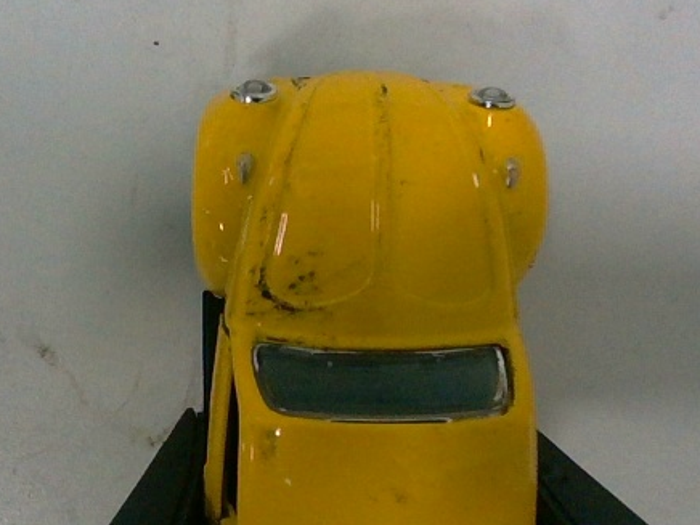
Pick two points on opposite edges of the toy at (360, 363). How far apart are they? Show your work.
Real size ≈ 3.7 cm
Opposite edges: (215, 364), (525, 362)
Size in pixels = sqrt((525 - 215)^2 + (364 - 362)^2) = 310 px
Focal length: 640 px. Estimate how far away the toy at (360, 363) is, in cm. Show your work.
Depth = focal length * real size / size in pixels = 640 * 3.7 / 310 = 7.6 cm
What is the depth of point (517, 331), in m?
0.079
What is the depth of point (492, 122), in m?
0.082
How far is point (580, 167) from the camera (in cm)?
10.8
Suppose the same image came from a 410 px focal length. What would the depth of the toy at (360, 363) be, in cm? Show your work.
Depth = focal length * real size / size in pixels = 410 * 3.7 / 310 = 4.9 cm
